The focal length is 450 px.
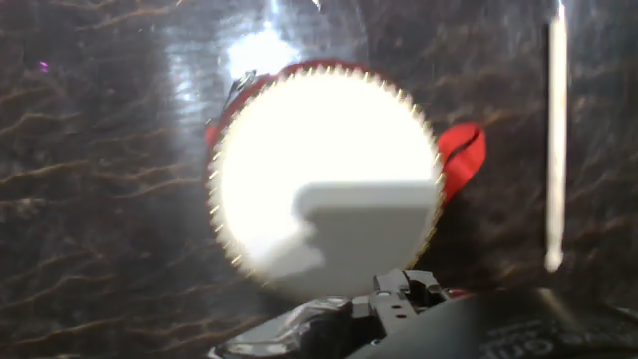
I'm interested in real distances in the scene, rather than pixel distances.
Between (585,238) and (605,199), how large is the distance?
4.3 cm

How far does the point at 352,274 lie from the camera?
317 mm

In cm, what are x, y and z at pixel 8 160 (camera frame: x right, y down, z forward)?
(-27.4, -1.9, 39.1)

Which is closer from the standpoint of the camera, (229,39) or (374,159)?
(374,159)

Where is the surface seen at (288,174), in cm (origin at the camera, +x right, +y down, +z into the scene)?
(-2.5, -0.6, 30.3)

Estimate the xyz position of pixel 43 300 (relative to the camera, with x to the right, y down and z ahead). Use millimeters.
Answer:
(-254, 106, 408)

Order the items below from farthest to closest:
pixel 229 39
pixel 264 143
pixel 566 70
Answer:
pixel 566 70, pixel 229 39, pixel 264 143

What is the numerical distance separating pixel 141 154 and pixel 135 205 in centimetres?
4.7

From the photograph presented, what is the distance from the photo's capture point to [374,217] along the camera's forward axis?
0.313 meters

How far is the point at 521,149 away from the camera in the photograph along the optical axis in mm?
432

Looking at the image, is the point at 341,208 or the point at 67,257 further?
the point at 67,257

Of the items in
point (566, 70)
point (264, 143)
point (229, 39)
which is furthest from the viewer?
point (566, 70)

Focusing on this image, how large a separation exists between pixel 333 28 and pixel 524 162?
0.221 meters

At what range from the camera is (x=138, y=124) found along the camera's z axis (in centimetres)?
39.8

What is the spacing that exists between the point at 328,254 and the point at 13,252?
292 millimetres

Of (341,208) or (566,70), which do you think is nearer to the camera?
(341,208)

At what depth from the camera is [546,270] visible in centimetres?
45.0

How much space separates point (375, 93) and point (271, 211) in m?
0.107

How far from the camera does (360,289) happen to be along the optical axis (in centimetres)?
32.0

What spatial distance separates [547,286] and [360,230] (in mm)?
252

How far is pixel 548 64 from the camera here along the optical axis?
0.424 metres

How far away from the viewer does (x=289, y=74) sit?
0.305 metres

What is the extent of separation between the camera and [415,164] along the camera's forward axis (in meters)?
0.312
